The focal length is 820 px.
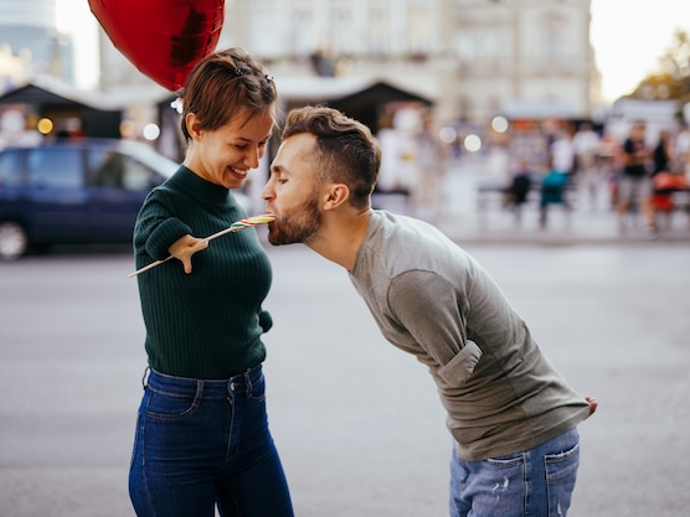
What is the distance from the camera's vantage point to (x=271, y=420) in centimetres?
485

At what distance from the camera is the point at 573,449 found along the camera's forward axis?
2083mm

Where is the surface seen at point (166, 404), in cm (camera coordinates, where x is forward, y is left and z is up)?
(202, 44, -36)

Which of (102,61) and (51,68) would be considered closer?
(51,68)

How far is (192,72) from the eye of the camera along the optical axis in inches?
80.5

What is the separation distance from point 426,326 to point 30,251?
12008 millimetres

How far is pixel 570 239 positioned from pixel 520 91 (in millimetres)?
62320

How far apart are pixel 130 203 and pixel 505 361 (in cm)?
1083

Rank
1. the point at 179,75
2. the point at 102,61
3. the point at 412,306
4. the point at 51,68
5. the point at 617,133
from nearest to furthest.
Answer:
1. the point at 412,306
2. the point at 179,75
3. the point at 617,133
4. the point at 51,68
5. the point at 102,61

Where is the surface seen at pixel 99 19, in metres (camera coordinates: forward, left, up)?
(2.30, 0.69, 0.68)

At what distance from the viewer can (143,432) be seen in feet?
6.69

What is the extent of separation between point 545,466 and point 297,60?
216 feet

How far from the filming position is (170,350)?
2038 mm

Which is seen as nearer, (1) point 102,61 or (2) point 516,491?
(2) point 516,491

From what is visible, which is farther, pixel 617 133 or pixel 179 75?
pixel 617 133

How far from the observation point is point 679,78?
37.8m

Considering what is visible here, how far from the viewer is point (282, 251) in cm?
1337

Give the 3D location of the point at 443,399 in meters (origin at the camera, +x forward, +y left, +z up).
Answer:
(2.10, -0.25, -0.36)

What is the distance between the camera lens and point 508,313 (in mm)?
2054

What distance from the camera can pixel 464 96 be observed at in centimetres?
7395

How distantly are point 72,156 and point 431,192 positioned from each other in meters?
7.70

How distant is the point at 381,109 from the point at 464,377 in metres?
16.5

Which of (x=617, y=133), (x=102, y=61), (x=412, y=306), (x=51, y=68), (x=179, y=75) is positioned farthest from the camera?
(x=102, y=61)
